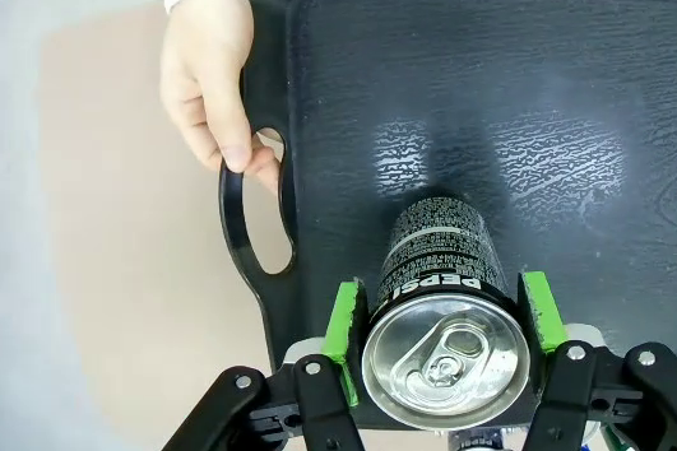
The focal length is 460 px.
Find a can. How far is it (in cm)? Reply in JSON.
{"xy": [446, 354], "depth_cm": 12.2}
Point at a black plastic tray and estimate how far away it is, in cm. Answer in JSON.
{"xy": [607, 91], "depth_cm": 25.2}
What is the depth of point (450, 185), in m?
0.26
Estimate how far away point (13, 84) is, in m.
1.20
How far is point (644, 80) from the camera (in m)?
0.25
